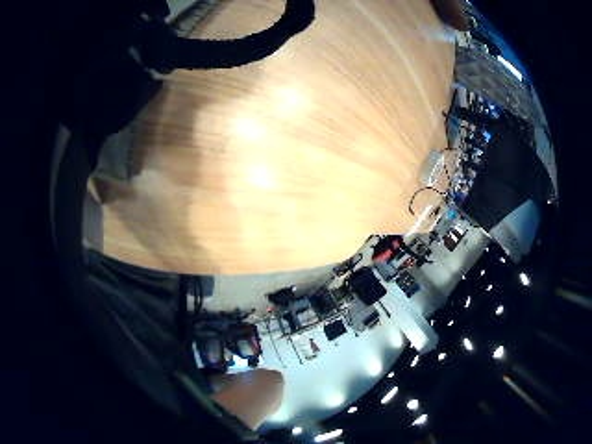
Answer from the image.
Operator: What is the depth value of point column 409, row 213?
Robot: I'd estimate 47.8 cm.
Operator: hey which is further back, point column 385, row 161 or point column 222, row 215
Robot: Point column 385, row 161 is deeper.
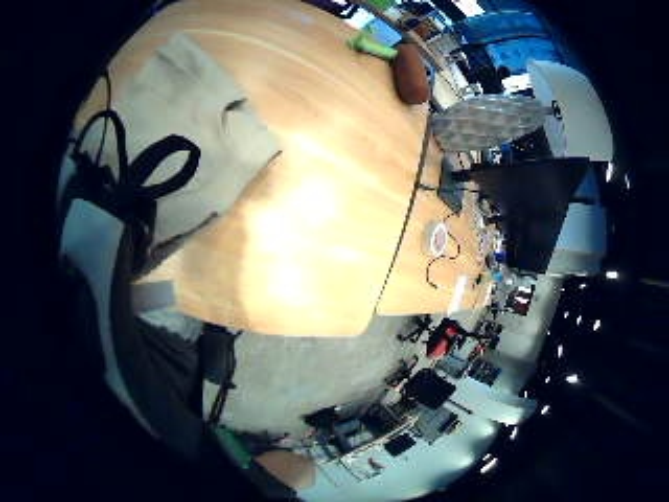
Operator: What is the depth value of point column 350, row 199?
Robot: I'd estimate 29.7 cm.
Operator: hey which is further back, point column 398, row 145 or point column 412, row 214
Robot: Point column 412, row 214 is deeper.
